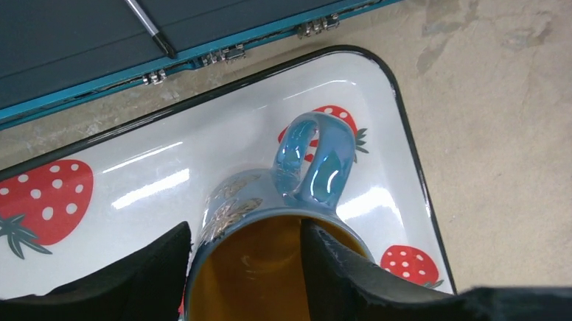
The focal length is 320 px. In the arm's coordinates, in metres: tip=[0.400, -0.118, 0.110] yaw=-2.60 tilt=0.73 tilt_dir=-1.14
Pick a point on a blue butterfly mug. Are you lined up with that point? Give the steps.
Blue butterfly mug: pixel (271, 206)
Where the gripper would land if lowered straight down: (240, 192)
Gap right in the picture: about 0.009 m
Gap up in the picture: about 0.012 m (measured parallel to the ground, though from here the point appears below the landing spot)
Picture right, in the arm's axes = (cos(yaw), sin(yaw)) = (cos(-2.60), sin(-2.60)) = (-0.857, -0.516)
Picture up, in the arm's axes = (-sin(yaw), cos(yaw)) = (0.516, -0.857)
Move = gap right * picture right + gap up * picture up = 0.009 * (-0.857, -0.516) + 0.012 * (0.516, -0.857) = (-0.002, -0.015) m
New position = tip + move = (0.400, -0.118) + (-0.002, -0.015) = (0.398, -0.133) m
Distance to move = sqrt((-0.002)^2 + (-0.015)^2) = 0.015 m
Lined up (within 0.02 m)? 0.015 < 0.02, so yes
